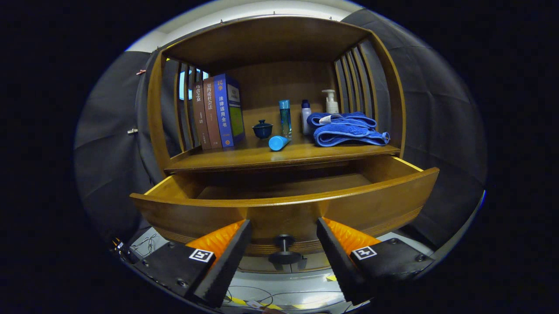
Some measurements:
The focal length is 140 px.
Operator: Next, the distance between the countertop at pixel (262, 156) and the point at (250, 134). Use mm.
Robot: roughly 320 millimeters
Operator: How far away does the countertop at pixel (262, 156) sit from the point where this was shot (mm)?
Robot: Roughly 286 millimeters.
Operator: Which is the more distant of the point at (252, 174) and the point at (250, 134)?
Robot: The point at (250, 134) sits farther back.
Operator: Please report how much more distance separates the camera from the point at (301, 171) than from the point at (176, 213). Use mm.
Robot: Just about 308 millimeters.
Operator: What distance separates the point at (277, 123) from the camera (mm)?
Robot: About 555 millimeters from the camera.
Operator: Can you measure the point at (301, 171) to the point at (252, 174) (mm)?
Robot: It comes to 156 millimeters.
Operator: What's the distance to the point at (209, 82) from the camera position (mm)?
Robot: Roughly 335 millimeters.
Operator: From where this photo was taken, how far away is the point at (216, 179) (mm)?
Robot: Roughly 434 millimeters.
